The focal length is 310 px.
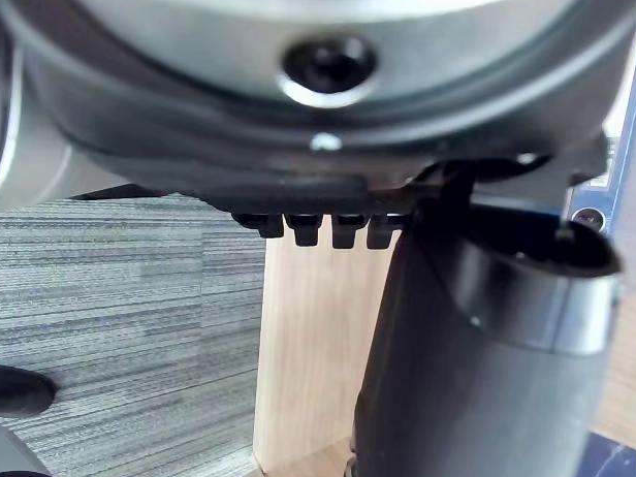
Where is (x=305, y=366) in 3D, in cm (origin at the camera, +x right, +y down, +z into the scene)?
(-2.7, 26.9, 63.8)

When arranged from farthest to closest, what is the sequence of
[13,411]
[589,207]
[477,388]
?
[13,411] > [589,207] > [477,388]

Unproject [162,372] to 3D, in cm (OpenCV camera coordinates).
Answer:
(-27.8, 24.1, 55.6)

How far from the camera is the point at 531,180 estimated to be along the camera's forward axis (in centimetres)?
5.4

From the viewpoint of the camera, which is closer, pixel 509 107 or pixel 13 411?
pixel 509 107

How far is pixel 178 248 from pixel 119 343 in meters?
0.18

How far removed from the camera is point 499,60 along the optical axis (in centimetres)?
4.5

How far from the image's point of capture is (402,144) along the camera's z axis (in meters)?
0.05

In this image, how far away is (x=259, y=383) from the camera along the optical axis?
0.66m

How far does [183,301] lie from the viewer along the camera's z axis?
0.56 metres

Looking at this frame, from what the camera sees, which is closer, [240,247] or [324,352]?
[240,247]

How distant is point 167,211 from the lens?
1.707 ft

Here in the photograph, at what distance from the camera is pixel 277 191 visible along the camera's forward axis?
0.221 ft

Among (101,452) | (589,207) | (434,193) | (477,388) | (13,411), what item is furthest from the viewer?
(101,452)

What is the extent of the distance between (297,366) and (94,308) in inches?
14.62

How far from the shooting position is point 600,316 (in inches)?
1.63

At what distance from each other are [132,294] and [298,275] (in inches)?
10.94

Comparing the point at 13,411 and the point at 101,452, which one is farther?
the point at 101,452

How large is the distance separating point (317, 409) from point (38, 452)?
47.9 cm

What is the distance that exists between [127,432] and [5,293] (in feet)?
0.99

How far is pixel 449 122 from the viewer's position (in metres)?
0.05

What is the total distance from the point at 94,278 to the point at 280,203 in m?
0.52

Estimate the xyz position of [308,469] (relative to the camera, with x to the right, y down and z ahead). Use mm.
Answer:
(-21, 488, 630)
